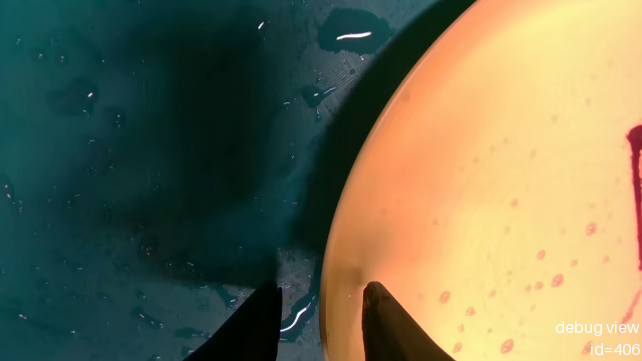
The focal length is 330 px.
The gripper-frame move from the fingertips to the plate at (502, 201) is 58mm right, 21mm up and 20mm forward.
